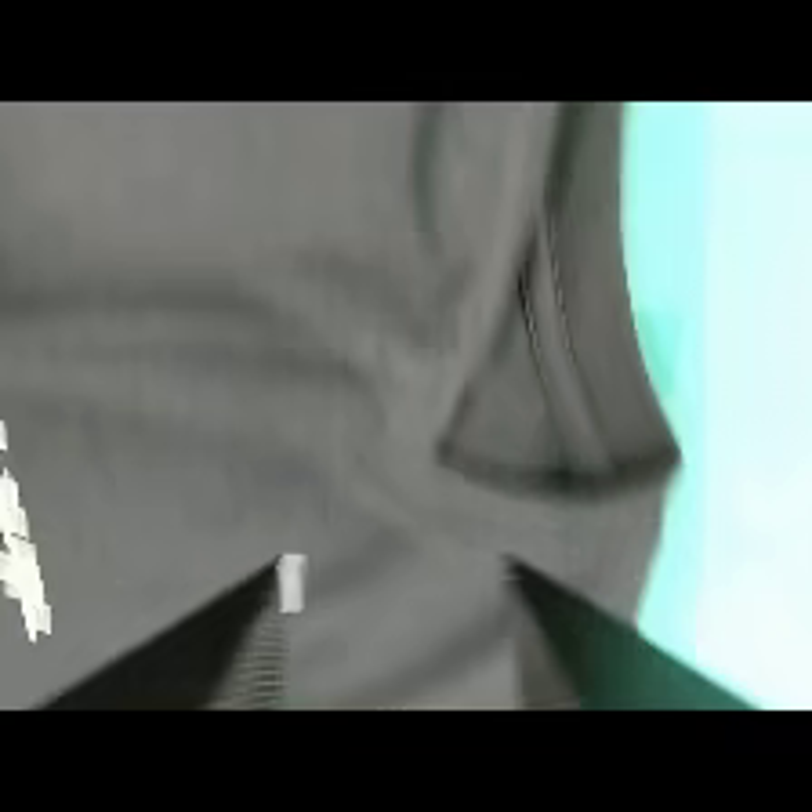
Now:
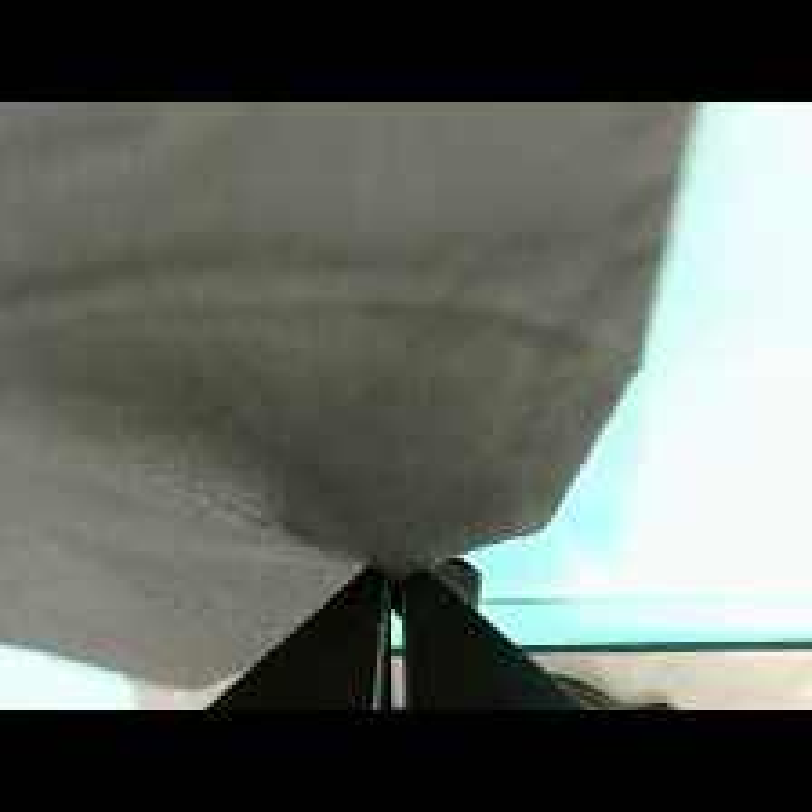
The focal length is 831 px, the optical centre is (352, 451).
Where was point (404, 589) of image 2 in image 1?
on the gripper
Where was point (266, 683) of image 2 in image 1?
on the gripper
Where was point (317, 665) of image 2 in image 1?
on the gripper
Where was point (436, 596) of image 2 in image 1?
on the gripper
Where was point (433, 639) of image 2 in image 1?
on the gripper
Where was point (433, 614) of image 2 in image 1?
on the gripper
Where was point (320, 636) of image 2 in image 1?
on the gripper
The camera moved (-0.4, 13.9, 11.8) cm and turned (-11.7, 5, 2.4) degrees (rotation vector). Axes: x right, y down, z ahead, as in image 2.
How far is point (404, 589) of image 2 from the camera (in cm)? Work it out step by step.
Same point in image 1: it moves with the camera, so can't triangulate
Depth ≈ 14.7 cm
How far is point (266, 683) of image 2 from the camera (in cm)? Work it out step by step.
Same point in image 1: it moves with the camera, so can't triangulate
Depth ≈ 11.2 cm
